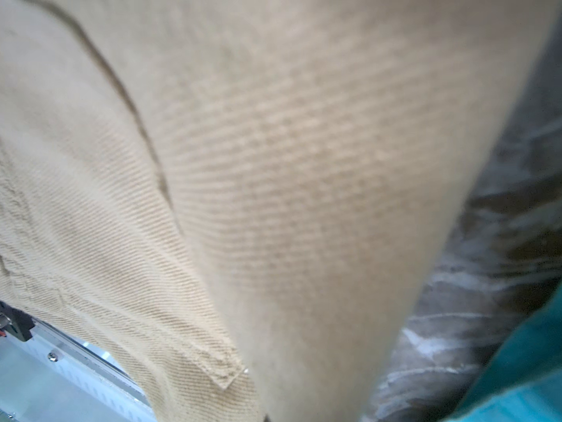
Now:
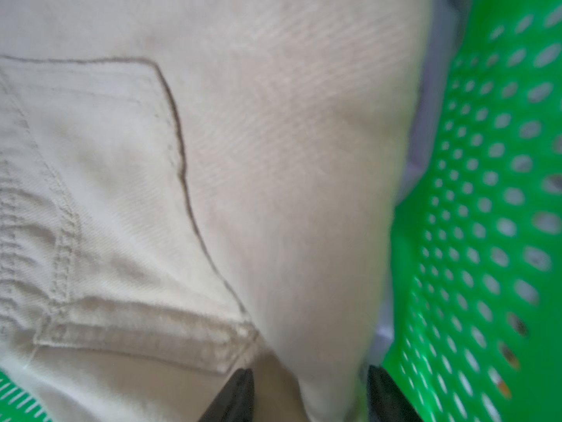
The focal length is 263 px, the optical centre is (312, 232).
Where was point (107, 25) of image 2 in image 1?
out of view
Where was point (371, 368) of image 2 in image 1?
moved
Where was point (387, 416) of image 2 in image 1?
on the gripper
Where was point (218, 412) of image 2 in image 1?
on the gripper
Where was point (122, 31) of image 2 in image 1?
out of view
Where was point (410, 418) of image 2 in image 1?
on the gripper
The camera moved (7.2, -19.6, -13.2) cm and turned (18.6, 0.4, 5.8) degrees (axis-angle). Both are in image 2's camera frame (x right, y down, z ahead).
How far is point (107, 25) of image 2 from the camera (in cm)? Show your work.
Match in image 1: out of view, so can't triangulate
Depth by eye ≈ 8.1 cm
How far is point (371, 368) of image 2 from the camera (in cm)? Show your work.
Match in image 1: it moved, so can't triangulate
Depth by eye ≈ 9.2 cm
